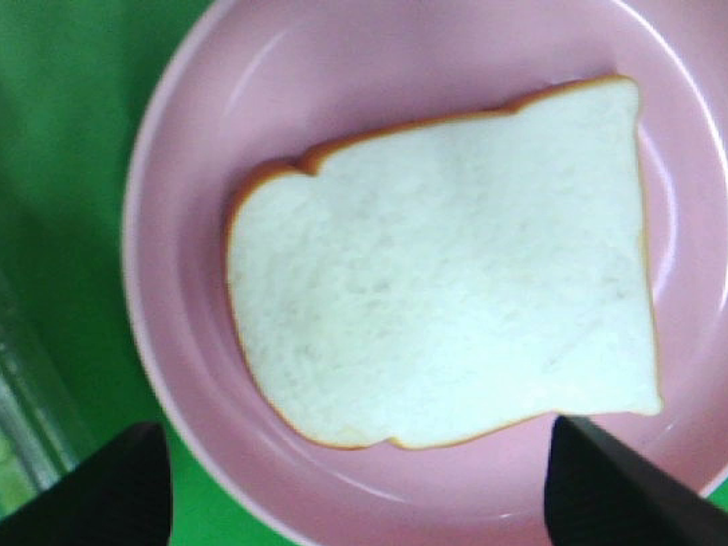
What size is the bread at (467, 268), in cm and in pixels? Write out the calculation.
True span ≈ 12.5 cm
Opposite edges: (232, 305), (644, 242)
Span in the image = √((644 - 232)² + (305 - 242)²) = 417 px
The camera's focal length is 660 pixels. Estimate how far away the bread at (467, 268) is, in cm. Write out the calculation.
Distance = focal length · true span / span in the image = 660 · 12.5 / 417 = 19.8 cm
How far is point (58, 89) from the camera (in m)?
0.201
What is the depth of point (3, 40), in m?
0.197
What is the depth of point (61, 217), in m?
0.209
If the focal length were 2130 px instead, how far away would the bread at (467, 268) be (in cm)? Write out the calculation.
Distance = focal length · true span / span in the image = 2130 · 12.5 / 417 = 63.8 cm
